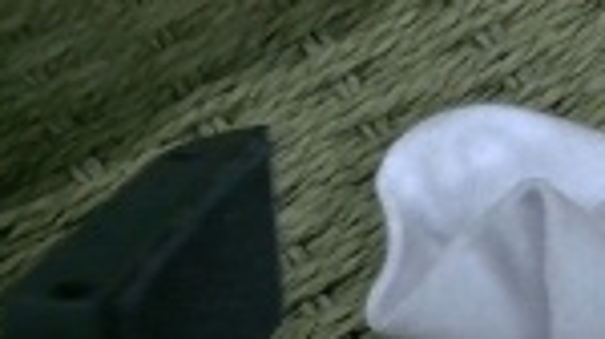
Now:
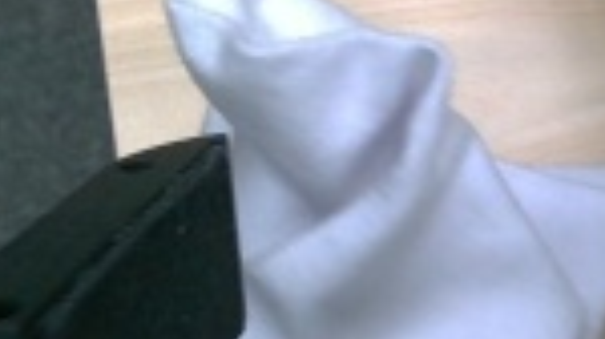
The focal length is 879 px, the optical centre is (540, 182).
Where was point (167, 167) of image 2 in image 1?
on the gripper
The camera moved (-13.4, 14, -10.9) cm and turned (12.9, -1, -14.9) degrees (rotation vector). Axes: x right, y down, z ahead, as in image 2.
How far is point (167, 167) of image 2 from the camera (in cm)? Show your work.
Match in image 1: it moves with the camera, so can't triangulate
Depth by eye ≈ 8.9 cm
